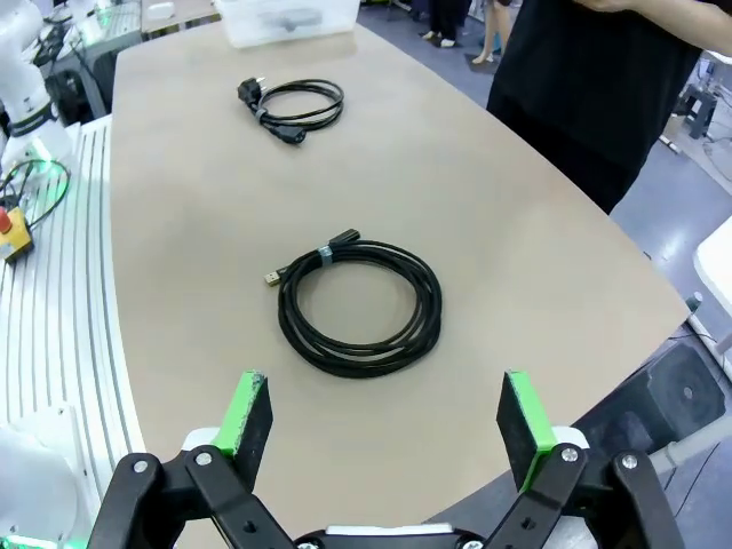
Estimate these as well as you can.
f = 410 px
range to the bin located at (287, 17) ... 30 in
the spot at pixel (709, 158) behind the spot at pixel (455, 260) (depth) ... 78 in
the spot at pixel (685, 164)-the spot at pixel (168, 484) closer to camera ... the spot at pixel (168, 484)
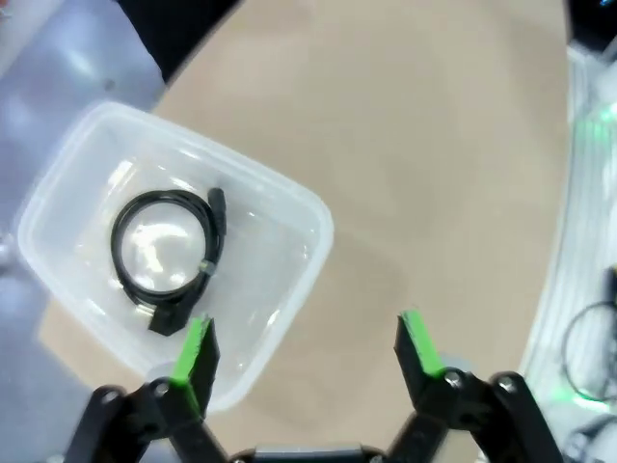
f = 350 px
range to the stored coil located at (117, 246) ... 15 in
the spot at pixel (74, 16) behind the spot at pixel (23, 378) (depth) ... 25 in
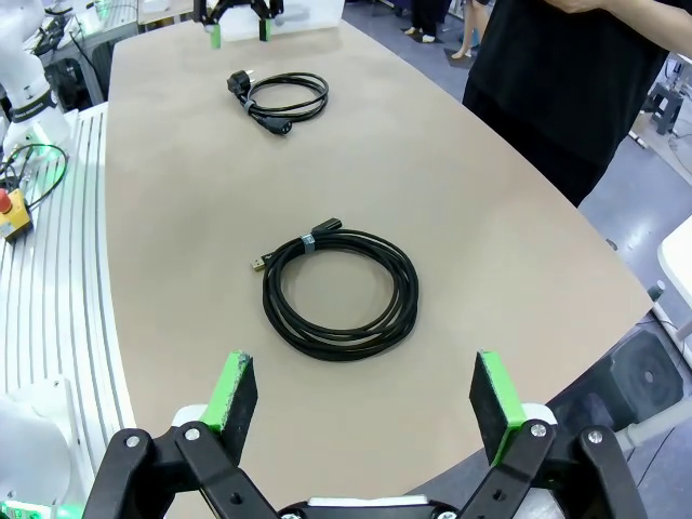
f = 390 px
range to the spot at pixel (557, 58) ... 22 in
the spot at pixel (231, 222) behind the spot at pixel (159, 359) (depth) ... 4 in
